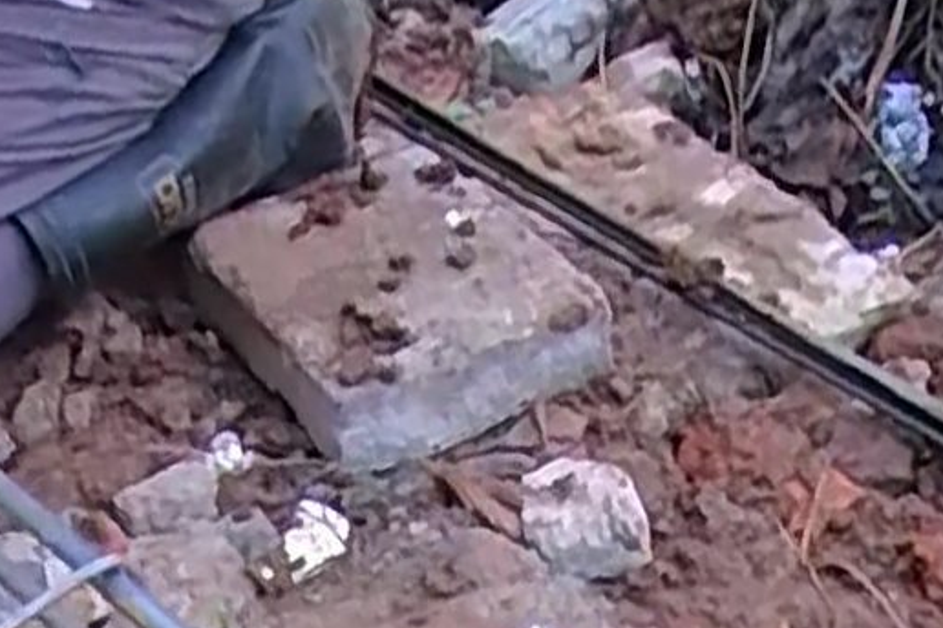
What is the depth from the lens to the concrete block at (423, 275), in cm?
98.4
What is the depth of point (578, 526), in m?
0.842
